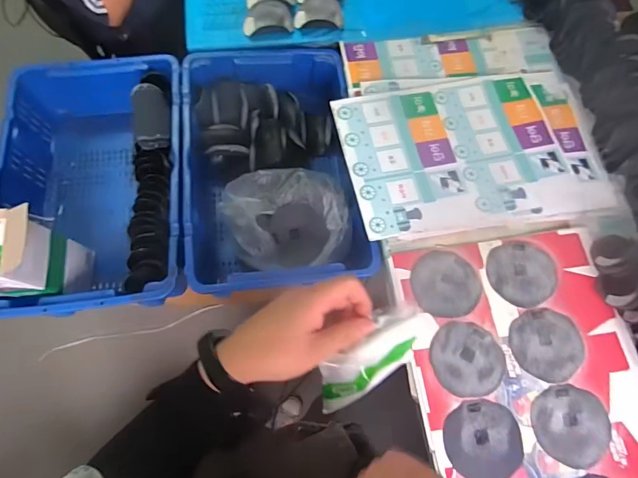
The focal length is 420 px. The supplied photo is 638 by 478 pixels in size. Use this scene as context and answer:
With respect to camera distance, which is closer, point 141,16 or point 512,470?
point 512,470

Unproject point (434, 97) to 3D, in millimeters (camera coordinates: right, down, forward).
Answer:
(310, -380, 1112)

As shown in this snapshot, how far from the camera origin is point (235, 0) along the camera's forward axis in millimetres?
1255

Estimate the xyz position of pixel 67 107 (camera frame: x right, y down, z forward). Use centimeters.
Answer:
(-74.7, -38.9, 123.2)

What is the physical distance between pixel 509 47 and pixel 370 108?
1.568 ft

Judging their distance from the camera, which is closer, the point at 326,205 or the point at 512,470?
the point at 512,470

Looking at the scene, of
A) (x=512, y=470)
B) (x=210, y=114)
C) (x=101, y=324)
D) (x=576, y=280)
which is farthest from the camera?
(x=101, y=324)

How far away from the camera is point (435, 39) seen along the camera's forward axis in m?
1.202

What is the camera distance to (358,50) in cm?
117.3

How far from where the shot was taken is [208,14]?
4.017 feet

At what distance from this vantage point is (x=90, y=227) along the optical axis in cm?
113.4

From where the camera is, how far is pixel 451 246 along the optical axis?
946 millimetres

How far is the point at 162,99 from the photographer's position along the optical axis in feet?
3.563

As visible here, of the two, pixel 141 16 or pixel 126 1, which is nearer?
pixel 126 1

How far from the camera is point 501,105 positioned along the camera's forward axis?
3.701 ft

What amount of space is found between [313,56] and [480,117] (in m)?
0.499

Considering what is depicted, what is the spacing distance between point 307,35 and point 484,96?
52.3cm

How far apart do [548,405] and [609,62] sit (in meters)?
0.868

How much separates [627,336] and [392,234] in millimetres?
547

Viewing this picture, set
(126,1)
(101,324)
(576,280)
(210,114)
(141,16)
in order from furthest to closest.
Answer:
(101,324) → (141,16) → (126,1) → (210,114) → (576,280)

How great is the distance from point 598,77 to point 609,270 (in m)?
0.529

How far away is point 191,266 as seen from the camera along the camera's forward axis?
919 millimetres

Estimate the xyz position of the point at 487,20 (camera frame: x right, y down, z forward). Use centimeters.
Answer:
(50.9, -66.0, 125.3)
